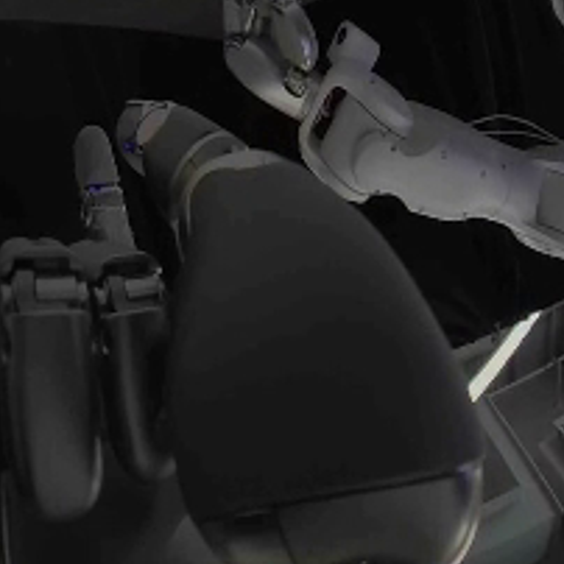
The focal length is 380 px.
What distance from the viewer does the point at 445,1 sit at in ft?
3.23

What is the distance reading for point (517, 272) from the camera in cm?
125.0

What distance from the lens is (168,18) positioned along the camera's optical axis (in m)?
0.50

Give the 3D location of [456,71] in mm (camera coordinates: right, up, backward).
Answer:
(568, 493, -1055)

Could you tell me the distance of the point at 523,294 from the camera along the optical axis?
126.1 cm

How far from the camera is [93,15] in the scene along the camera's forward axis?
360 mm

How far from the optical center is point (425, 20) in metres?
0.98

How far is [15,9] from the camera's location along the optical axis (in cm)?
25.3

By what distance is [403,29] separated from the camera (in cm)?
97.5

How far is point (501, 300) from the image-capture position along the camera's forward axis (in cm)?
130.1
